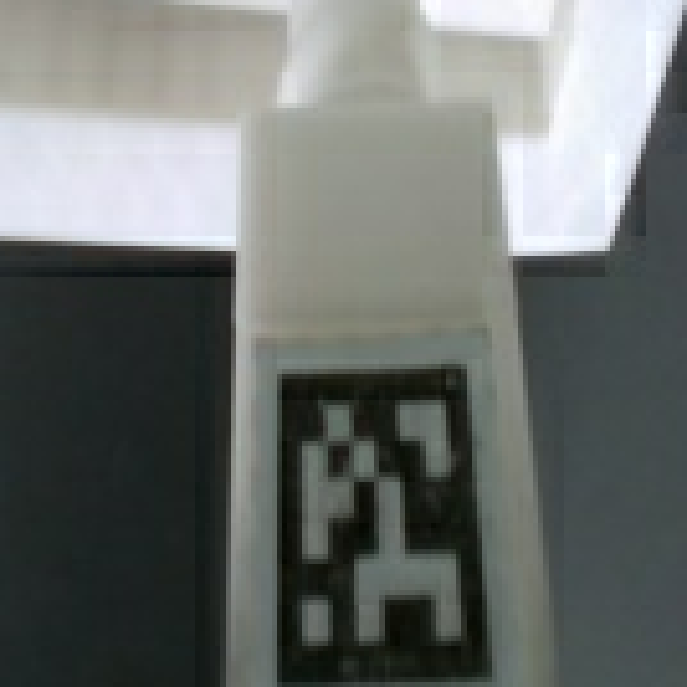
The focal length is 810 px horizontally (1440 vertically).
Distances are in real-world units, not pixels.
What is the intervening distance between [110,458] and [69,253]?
0.173ft

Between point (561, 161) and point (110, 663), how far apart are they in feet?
0.718

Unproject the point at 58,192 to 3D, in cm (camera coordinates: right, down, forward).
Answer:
(-5.8, -1.7, 16.6)

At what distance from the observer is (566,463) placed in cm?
26.7

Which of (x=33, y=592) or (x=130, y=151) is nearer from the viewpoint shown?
(x=130, y=151)

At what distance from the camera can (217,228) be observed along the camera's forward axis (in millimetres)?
171

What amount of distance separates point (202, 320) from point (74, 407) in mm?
47

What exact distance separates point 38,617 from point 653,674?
0.804 feet

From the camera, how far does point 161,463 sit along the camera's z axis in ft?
0.847

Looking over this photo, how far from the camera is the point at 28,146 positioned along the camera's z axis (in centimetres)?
16.1

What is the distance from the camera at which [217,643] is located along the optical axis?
1.019ft

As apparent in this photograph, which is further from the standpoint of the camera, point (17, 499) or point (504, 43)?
point (17, 499)

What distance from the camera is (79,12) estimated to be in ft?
0.540

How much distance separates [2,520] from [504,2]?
19.8 cm

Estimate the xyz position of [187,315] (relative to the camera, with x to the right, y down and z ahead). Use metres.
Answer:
(-0.044, -0.004, 0.228)

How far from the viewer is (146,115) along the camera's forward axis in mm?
161

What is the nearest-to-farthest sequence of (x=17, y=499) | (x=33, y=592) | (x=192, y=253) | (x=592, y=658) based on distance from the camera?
(x=192, y=253), (x=17, y=499), (x=33, y=592), (x=592, y=658)

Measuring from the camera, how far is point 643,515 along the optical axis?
283 millimetres

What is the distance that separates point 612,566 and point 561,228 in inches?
5.56

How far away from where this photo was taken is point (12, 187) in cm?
16.5

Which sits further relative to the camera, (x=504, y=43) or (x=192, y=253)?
(x=192, y=253)

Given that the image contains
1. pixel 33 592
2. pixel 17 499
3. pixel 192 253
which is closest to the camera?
pixel 192 253

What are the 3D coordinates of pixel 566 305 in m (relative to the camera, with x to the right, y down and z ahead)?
(0.064, -0.006, 0.233)
